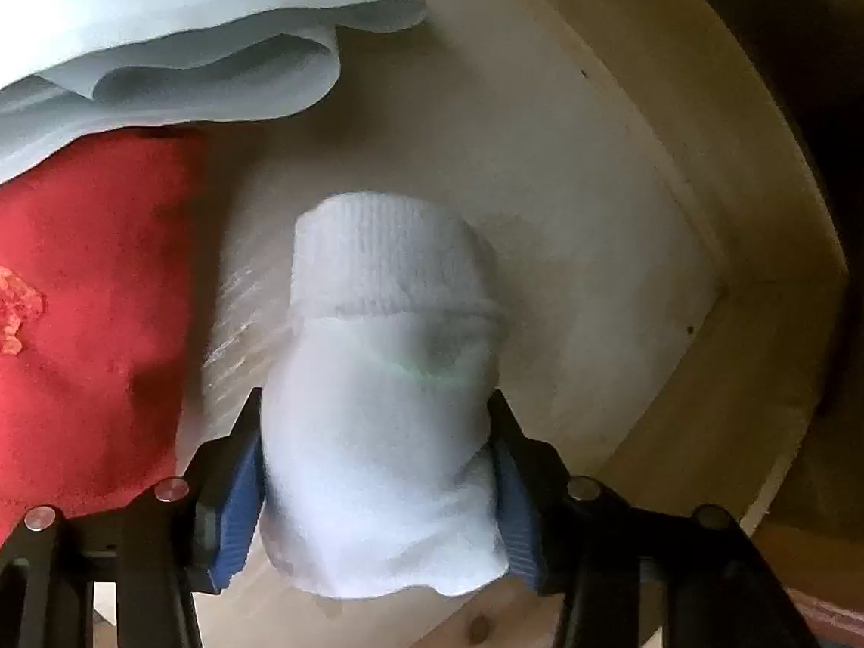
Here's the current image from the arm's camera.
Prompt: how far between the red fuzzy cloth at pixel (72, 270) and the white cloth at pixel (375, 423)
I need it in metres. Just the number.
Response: 0.074

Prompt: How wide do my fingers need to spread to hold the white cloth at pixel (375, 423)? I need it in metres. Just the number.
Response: 0.048

